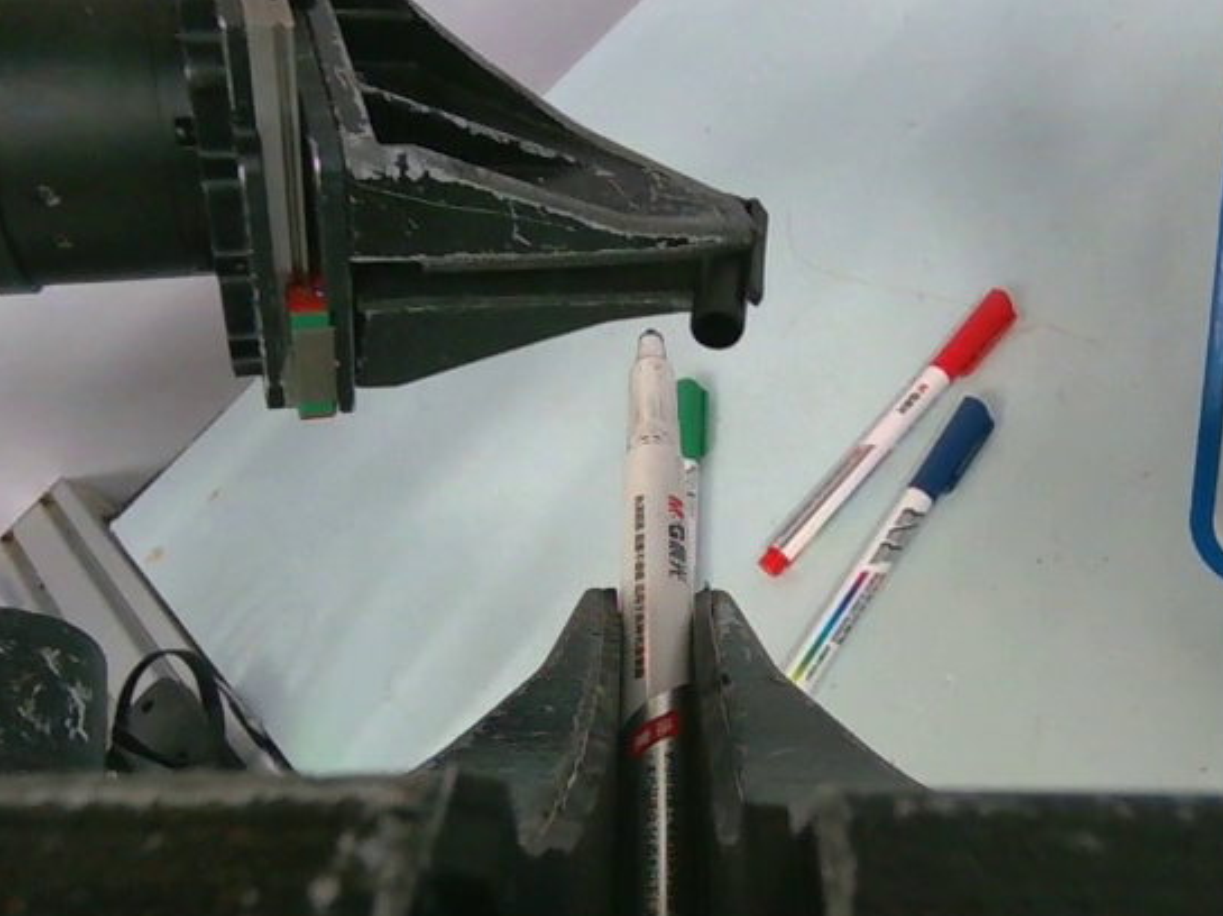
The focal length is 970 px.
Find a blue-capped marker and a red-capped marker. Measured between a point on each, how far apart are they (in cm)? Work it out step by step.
Blue-capped marker: pixel (966, 432), depth ≈ 34.2 cm
Red-capped marker: pixel (986, 322), depth ≈ 36.5 cm
Difference across the image ≈ 4.6 cm
Depth difference = 36.5 − 34.2 = 2.3 cm
Total distance = √(difference across the image² + depth difference²) = √(4.6² + 2.3²) = 5.1 cm
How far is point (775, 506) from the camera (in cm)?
36.5
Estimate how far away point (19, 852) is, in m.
0.034
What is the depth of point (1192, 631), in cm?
28.4
